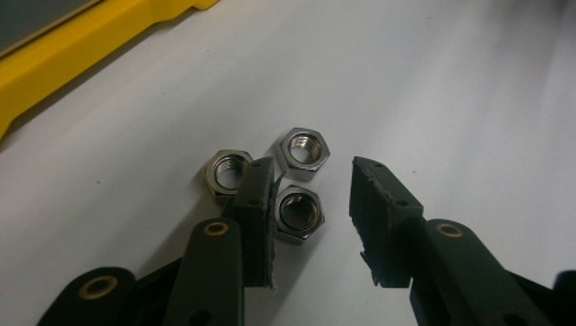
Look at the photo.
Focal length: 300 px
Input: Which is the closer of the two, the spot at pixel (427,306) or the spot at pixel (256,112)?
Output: the spot at pixel (427,306)
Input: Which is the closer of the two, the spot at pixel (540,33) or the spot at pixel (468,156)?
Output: the spot at pixel (468,156)
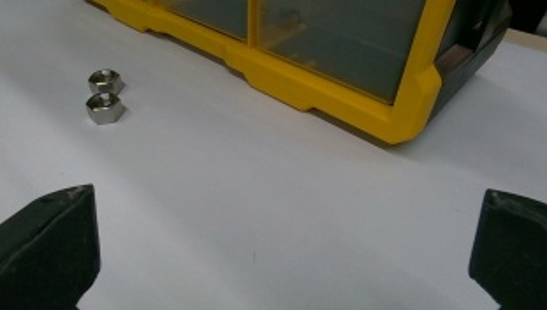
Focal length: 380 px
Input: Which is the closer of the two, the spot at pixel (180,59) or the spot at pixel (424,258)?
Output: the spot at pixel (424,258)
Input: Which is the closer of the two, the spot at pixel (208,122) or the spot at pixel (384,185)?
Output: the spot at pixel (384,185)
